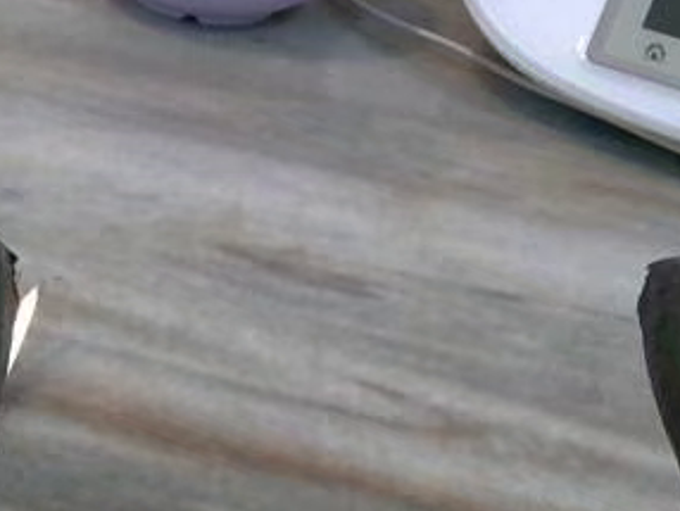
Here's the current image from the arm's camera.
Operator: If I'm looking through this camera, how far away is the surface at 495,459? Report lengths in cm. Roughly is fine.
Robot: Close to 20 centimeters.
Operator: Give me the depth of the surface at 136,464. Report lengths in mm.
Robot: Estimated at 182 millimeters.
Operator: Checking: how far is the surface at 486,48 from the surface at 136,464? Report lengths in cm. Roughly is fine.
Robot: It's about 26 centimeters.
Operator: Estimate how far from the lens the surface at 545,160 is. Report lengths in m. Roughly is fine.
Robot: 0.32 meters or so.
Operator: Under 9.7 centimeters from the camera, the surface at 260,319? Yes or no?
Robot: No
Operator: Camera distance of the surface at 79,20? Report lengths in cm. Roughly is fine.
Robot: The depth is 35 centimeters.
